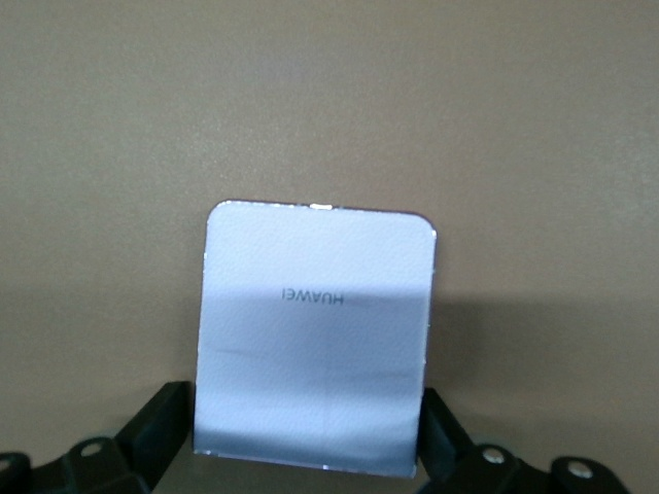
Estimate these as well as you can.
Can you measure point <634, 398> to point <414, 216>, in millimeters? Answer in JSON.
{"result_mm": 107}
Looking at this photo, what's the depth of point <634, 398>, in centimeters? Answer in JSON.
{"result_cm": 14.3}
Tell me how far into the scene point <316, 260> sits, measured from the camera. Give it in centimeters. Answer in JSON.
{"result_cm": 12.7}
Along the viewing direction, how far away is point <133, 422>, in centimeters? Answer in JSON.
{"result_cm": 12.0}
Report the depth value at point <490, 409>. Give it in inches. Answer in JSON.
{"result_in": 5.6}
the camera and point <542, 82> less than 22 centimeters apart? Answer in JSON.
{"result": true}
